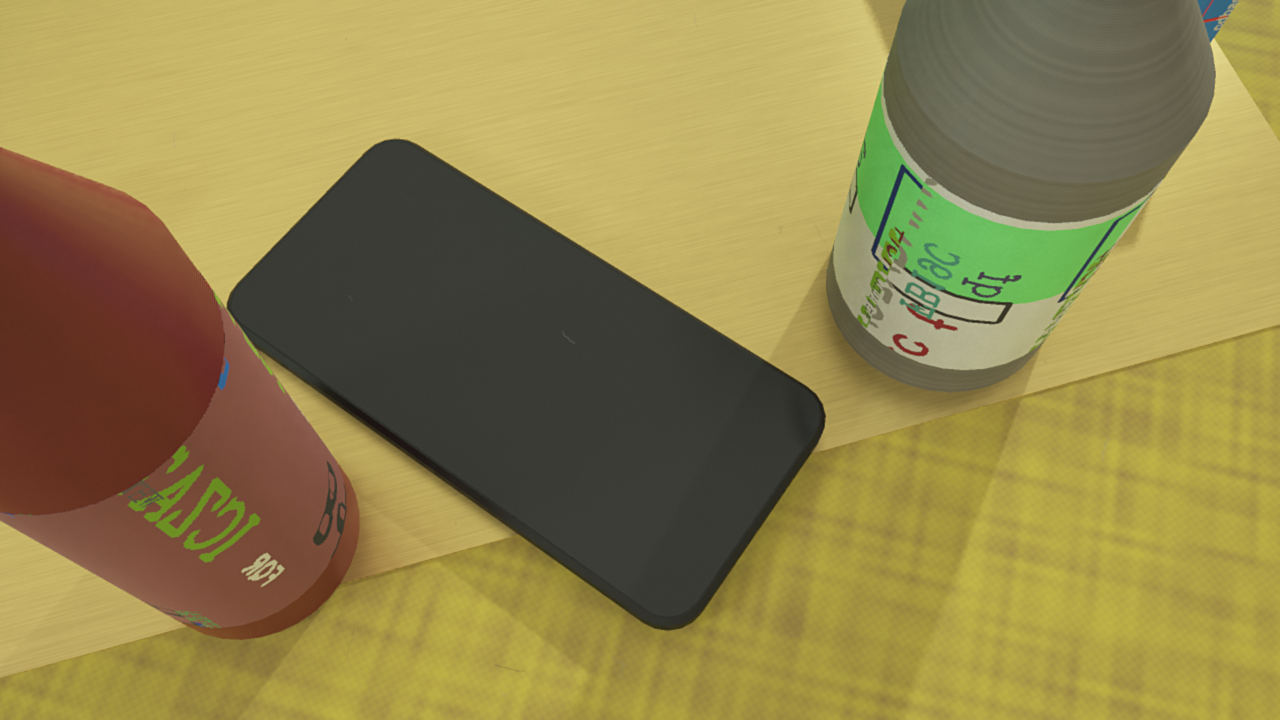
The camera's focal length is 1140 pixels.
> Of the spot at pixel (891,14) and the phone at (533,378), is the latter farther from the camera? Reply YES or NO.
NO
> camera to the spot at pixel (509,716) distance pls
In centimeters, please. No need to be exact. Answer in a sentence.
The distance from the camera to the spot at pixel (509,716) is 28 cm.
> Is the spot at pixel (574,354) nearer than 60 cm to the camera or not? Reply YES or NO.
YES
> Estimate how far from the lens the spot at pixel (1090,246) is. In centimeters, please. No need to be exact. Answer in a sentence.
The spot at pixel (1090,246) appears at a camera distance of 24 cm.
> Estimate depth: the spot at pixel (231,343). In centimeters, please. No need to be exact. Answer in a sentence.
The picture puts the spot at pixel (231,343) at a depth of 21 cm.
